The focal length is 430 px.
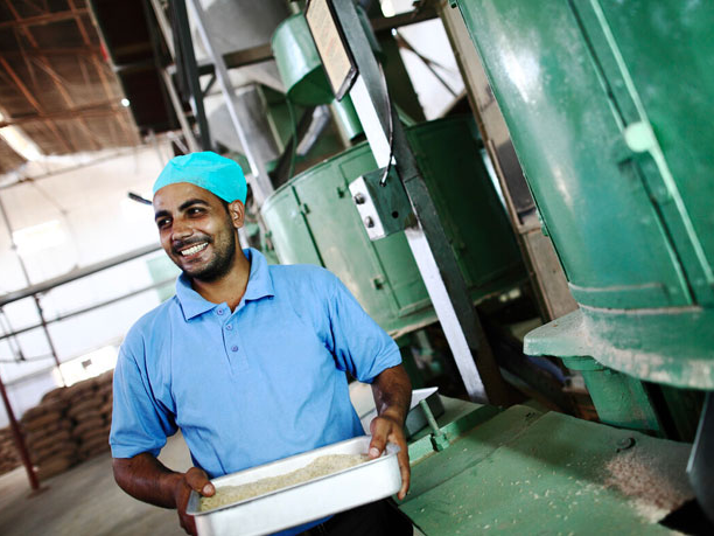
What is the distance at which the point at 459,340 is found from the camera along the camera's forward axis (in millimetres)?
2017

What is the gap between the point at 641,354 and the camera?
36.6 inches

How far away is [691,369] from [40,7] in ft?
44.1

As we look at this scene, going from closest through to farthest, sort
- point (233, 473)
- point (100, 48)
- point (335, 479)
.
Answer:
point (335, 479)
point (233, 473)
point (100, 48)

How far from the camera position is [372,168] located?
329 centimetres

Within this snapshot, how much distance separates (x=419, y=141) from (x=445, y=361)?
7.56 ft

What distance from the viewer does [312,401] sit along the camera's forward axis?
1432 mm

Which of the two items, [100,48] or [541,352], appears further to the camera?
[100,48]

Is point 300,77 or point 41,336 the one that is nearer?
point 300,77

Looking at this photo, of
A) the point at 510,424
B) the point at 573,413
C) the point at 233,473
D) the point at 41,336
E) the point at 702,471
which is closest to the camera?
the point at 702,471

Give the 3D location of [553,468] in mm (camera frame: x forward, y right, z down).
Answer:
(1267, 597, 607)

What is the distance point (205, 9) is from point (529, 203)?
4160 mm

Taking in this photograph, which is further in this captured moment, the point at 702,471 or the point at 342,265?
the point at 342,265

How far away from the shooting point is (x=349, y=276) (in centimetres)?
347

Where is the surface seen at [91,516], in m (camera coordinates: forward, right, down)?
(5.07, -3.05, 2.87)

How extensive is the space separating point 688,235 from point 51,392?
445 inches

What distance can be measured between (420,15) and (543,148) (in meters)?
2.95

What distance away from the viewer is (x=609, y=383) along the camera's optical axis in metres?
1.27

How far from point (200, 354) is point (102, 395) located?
942 cm

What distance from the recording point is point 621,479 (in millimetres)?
1089

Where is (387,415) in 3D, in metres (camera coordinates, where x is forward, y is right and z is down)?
(1.33, 0.10, 0.46)

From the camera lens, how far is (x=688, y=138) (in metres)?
0.75

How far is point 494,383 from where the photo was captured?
6.81 ft
